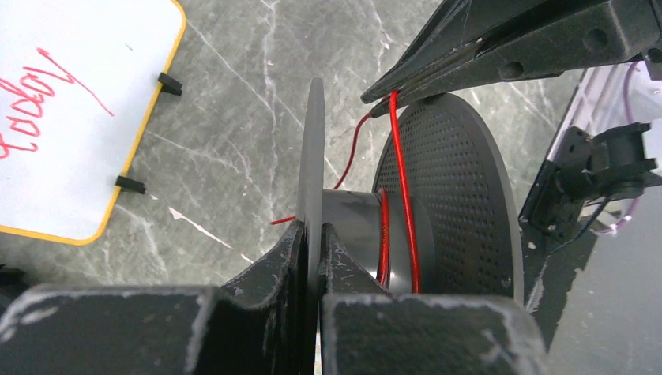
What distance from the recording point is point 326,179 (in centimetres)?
49.3

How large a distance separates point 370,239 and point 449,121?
0.219 feet

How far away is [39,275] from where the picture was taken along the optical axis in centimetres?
40.7

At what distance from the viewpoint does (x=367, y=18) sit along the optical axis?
0.573 metres

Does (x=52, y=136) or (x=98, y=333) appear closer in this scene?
(x=98, y=333)

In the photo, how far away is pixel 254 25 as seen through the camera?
1.758 ft

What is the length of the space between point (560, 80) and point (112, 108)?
0.710m

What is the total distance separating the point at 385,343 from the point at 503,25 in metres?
0.151

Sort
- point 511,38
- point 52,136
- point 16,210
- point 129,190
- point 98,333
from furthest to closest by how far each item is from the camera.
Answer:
1. point 129,190
2. point 52,136
3. point 16,210
4. point 511,38
5. point 98,333

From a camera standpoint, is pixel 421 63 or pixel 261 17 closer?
pixel 421 63

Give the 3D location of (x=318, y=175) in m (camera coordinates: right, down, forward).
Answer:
(-0.005, -0.004, 0.128)

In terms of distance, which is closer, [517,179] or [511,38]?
[511,38]

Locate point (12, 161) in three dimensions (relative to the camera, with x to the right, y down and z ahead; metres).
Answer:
(-0.314, -0.026, 0.331)

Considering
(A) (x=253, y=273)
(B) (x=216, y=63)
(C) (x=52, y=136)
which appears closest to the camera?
(A) (x=253, y=273)

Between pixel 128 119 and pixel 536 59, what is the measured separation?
1.475ft

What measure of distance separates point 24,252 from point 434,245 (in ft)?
1.623

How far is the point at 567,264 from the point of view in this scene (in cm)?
51.7

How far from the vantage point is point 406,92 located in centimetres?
18.1

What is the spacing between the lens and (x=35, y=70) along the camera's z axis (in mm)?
343

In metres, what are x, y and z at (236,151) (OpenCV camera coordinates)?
(-0.134, -0.051, 0.483)

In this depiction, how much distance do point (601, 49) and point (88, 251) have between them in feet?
1.700

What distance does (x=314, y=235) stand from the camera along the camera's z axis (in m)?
0.112

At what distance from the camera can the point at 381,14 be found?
57.9cm
